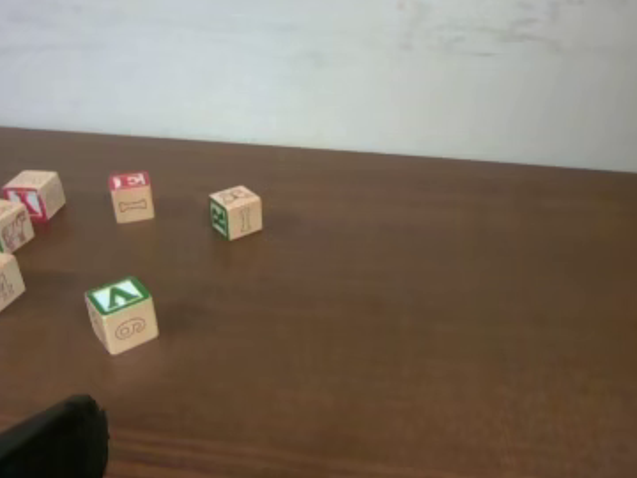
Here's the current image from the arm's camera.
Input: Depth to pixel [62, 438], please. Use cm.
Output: 8.8 cm
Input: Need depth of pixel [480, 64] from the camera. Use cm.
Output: 55.1 cm
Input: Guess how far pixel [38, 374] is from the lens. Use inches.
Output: 13.6 in
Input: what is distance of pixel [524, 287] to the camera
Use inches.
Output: 16.2 in
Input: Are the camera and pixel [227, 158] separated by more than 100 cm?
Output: No
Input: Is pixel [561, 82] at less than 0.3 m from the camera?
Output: No
